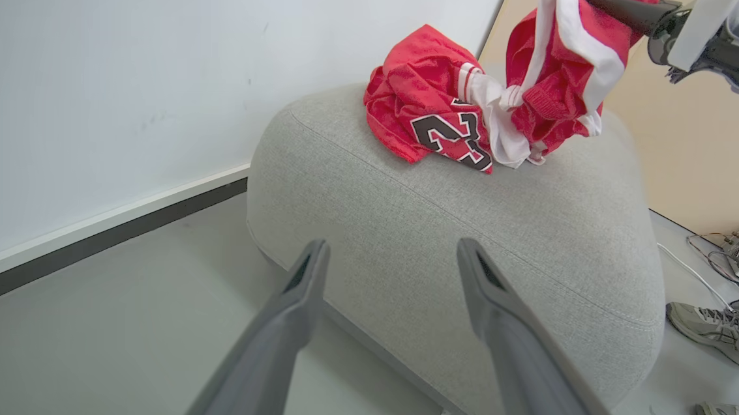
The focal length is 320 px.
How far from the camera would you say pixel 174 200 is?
0.607 metres

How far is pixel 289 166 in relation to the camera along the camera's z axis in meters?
0.407

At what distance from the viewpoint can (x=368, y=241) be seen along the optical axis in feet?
1.207

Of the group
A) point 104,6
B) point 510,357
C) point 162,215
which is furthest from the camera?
point 162,215

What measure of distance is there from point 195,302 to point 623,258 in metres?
0.604

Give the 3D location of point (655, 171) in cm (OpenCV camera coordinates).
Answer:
(122.0, -15.7, 126.4)

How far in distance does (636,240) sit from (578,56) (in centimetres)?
23.3

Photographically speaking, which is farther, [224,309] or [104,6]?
[224,309]

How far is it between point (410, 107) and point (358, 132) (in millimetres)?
72

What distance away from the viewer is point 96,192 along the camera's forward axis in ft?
1.639

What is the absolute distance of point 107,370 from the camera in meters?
0.413

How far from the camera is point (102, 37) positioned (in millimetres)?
406

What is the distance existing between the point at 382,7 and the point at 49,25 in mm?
658

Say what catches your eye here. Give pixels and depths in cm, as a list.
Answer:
- seat (555, 234): 32.3 cm
- shorts (555, 78): 29.9 cm
- jersey (418, 98): 34.6 cm

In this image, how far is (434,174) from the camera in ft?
1.179

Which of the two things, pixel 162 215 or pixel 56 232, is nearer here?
pixel 56 232

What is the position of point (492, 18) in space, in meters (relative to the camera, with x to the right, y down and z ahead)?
(0.570, -0.874, 1.457)

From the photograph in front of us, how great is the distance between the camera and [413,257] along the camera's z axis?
13.58 inches
